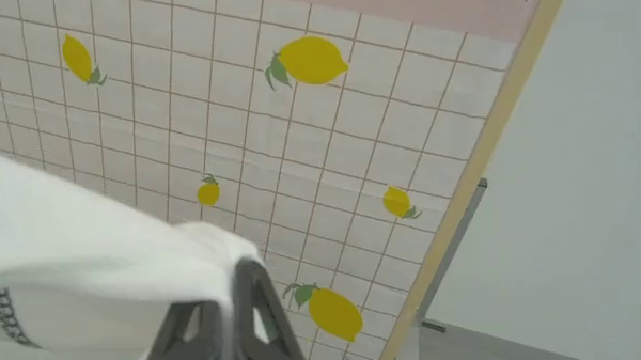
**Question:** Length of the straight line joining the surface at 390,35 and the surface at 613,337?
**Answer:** About 68.5 cm.

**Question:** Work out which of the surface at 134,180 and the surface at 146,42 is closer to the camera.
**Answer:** The surface at 146,42, by the look of it.

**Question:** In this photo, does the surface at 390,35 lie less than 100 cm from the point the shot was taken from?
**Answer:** Yes.

